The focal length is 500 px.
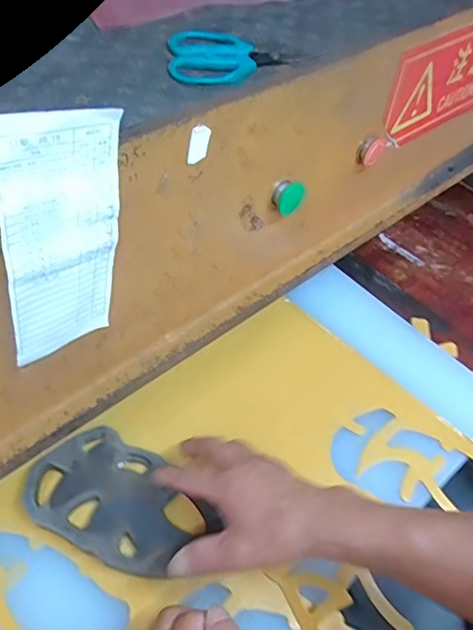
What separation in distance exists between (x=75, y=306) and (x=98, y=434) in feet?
0.575

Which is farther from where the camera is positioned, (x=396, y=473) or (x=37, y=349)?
(x=396, y=473)

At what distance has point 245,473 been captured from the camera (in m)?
0.425

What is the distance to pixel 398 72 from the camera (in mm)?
573

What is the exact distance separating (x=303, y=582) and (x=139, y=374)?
0.263m

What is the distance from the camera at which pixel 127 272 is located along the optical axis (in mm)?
460

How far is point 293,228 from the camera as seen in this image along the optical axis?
0.635 metres

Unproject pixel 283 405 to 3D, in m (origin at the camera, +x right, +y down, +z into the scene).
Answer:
(0.064, 0.125, 0.694)

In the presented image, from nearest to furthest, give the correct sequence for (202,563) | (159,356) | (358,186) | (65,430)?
(202,563)
(65,430)
(159,356)
(358,186)

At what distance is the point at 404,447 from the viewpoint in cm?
57.7

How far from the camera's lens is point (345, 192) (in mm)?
659

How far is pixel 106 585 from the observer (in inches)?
18.58

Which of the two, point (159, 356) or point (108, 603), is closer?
point (108, 603)

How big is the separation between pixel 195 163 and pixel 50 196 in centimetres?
13.5

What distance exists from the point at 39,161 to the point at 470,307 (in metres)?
0.654

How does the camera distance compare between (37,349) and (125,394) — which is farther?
(125,394)

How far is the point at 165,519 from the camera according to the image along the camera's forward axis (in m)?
0.498

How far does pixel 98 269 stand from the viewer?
428 mm

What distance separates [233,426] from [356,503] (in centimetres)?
32.7

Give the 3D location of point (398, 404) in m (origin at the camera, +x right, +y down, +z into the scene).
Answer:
(0.195, 0.109, 0.609)

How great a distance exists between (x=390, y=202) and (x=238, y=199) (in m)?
0.323

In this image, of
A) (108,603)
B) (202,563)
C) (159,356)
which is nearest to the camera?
(202,563)

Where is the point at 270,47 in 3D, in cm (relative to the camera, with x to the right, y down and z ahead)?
(3.6, -28.5, 53.5)
